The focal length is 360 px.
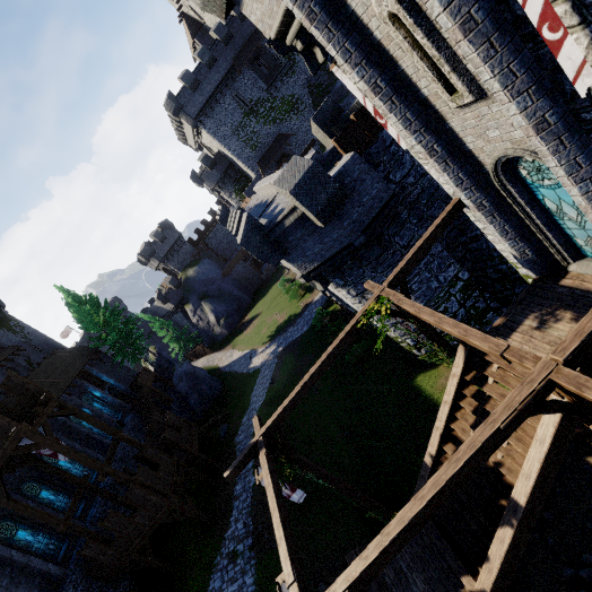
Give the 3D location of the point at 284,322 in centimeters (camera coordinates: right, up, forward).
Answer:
(-140, -299, 3910)

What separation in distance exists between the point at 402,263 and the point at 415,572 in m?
9.24

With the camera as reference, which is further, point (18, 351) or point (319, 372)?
point (18, 351)

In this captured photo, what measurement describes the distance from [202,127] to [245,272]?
68.6 feet

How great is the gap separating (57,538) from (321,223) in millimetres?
22900

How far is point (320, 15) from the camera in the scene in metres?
7.69

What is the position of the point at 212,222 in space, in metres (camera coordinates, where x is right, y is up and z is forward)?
(-14.14, 12.25, 60.88)

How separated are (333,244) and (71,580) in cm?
2162

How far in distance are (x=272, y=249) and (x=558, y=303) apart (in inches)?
380

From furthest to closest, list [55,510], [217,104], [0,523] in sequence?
[217,104] → [55,510] → [0,523]

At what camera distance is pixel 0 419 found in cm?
1493

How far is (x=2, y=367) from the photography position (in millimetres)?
31293

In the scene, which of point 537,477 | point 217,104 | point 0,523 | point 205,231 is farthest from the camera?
point 205,231

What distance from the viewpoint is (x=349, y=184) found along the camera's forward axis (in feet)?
44.1

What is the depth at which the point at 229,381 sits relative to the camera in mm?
41092

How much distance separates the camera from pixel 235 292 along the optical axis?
180ft

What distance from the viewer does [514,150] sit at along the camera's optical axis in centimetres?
771

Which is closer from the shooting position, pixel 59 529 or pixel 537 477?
pixel 537 477

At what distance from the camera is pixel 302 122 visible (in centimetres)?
4565

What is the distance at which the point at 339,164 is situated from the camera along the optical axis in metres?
13.9

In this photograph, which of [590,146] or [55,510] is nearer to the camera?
[590,146]

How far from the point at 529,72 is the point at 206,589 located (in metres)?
21.2

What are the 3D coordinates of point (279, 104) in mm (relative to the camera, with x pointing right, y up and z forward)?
(-2130, 22639, 44587)
